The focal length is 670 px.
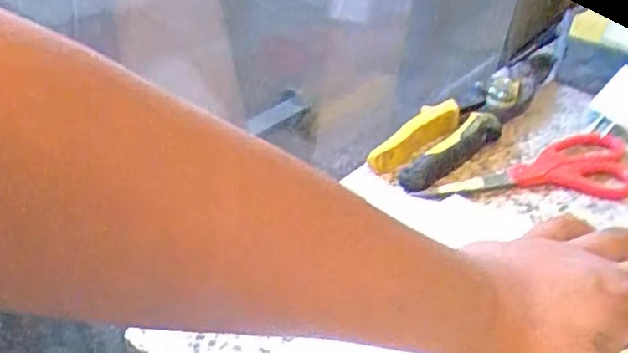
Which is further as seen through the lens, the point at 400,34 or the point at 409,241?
the point at 400,34

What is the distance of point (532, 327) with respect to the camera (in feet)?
0.968

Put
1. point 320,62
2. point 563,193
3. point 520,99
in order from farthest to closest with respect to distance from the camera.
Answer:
point 320,62
point 520,99
point 563,193

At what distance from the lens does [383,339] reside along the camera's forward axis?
0.284 metres

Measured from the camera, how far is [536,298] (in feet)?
0.993

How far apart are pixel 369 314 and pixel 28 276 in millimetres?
134

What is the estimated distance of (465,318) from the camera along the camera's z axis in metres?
0.288

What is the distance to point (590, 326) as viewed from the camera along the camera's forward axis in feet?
0.979

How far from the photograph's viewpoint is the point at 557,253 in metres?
0.341

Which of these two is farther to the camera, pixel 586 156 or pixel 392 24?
pixel 392 24

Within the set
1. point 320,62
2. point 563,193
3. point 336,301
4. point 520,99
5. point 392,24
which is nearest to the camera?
point 336,301

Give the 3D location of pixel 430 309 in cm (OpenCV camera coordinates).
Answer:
(5.0, 5.7, 28.5)

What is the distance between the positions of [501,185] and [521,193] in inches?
0.60

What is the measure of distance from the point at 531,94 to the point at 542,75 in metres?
0.036

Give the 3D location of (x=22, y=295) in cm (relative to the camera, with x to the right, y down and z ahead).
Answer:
(-9.3, 3.8, 21.4)

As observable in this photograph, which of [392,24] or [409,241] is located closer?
[409,241]

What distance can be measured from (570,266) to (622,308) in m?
0.030

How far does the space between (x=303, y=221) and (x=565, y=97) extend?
1.415 ft

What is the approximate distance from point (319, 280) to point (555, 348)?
11.1 centimetres

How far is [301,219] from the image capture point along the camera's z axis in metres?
0.260

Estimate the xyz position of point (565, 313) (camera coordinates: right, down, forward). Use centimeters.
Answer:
(11.3, 6.2, 30.1)

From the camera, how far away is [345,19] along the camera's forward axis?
0.741m

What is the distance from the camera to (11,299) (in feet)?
0.701
